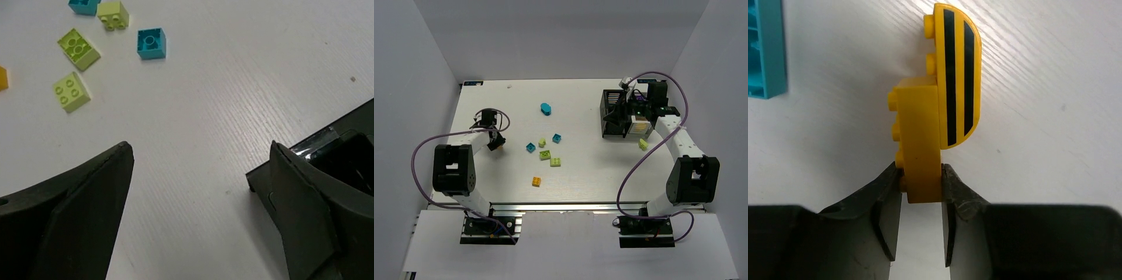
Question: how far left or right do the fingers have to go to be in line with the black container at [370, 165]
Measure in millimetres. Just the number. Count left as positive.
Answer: -123

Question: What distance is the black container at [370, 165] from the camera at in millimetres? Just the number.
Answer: 226

